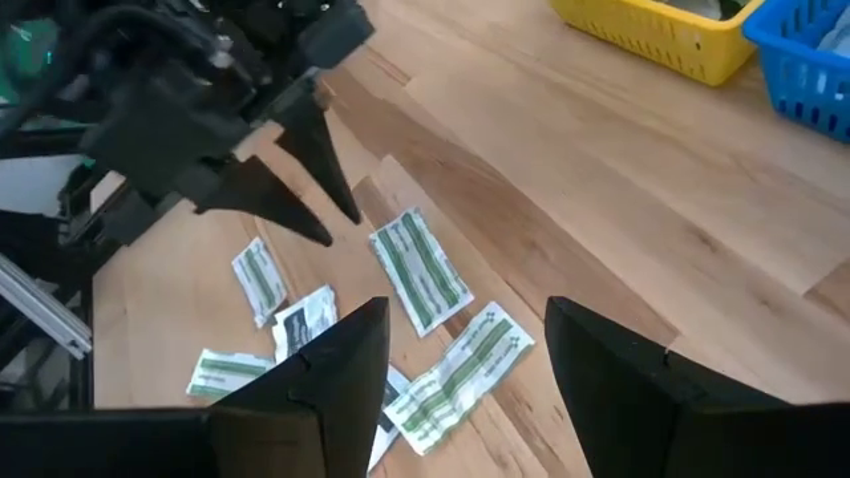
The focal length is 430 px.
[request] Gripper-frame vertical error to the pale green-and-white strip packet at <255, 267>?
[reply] down by 9.3 centimetres
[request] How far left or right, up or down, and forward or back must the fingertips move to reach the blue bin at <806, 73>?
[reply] right by 13.7 centimetres, up by 5.8 centimetres, forward by 8.5 centimetres
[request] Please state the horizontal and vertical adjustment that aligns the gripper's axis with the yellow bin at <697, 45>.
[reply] right by 11.5 centimetres, up by 7.1 centimetres
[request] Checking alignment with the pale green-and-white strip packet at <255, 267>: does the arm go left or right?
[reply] left
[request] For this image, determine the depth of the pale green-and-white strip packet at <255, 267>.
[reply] ~36.1 centimetres
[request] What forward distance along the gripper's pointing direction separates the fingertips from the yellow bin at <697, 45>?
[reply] ~12.8 centimetres
